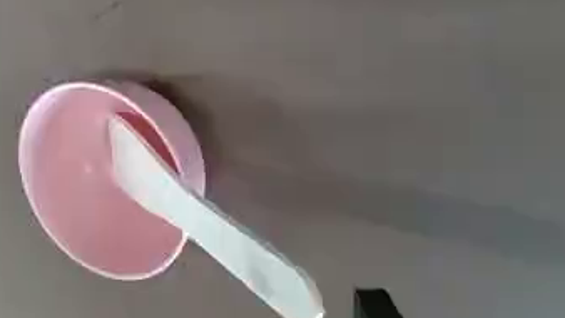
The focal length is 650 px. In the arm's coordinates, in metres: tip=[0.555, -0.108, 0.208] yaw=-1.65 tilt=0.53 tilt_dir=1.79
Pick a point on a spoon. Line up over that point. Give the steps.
Spoon: pixel (219, 233)
Going straight down, the gripper lands at: (385, 80)
Error right in the image ≈ -0.055 m
Error up in the image ≈ -0.063 m
Image right, in the arm's axes = (cos(yaw), sin(yaw)) = (cos(-1.65), sin(-1.65)) = (-0.079, -0.997)
Image up, in the arm's axes = (-sin(yaw), cos(yaw)) = (0.997, -0.079)
Move = error right * image right + error up * image up = -0.055 * (-0.079, -0.997) + (-0.063) * (0.997, -0.079) = (-0.058, 0.060) m
Goal = tip + move = (0.555, -0.108) + (-0.058, 0.060) = (0.497, -0.048) m
Distance to move = sqrt((-0.058)^2 + 0.060^2) = 0.083 m
Lined up already (within 0.02 m)? 0.083 >= 0.02, so no
